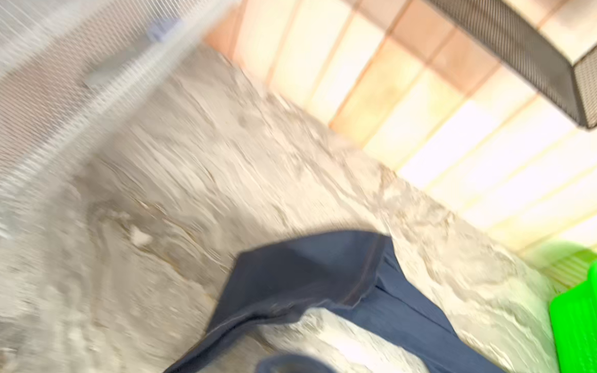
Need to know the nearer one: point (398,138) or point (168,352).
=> Point (168,352)
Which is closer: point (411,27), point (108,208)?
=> Point (108,208)
